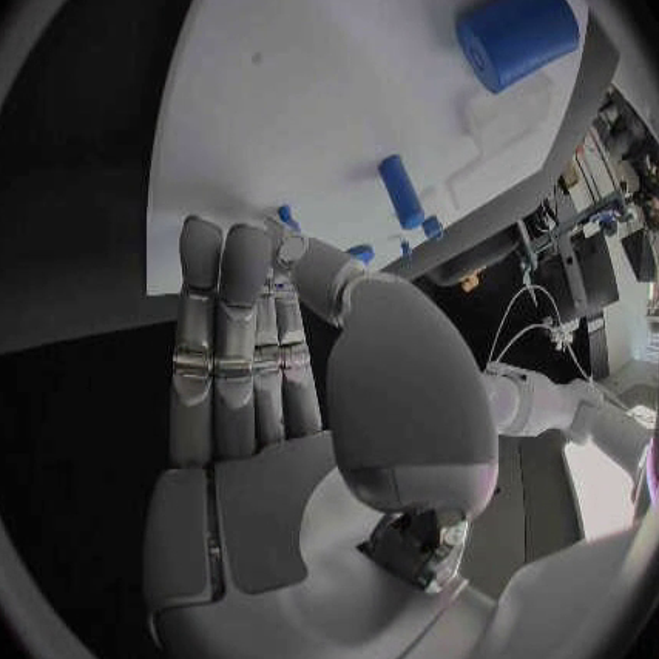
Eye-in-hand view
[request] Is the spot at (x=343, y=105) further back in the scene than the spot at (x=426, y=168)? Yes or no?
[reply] no
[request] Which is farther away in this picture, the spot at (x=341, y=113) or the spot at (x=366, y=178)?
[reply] the spot at (x=366, y=178)
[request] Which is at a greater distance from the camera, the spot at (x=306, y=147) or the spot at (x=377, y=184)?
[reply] the spot at (x=377, y=184)
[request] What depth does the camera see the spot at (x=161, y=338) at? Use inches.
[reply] roughly 9.1 inches
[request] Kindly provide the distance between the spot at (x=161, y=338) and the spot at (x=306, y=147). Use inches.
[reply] roughly 11.0 inches
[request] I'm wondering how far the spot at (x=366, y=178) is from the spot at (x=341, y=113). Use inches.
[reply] roughly 2.1 inches
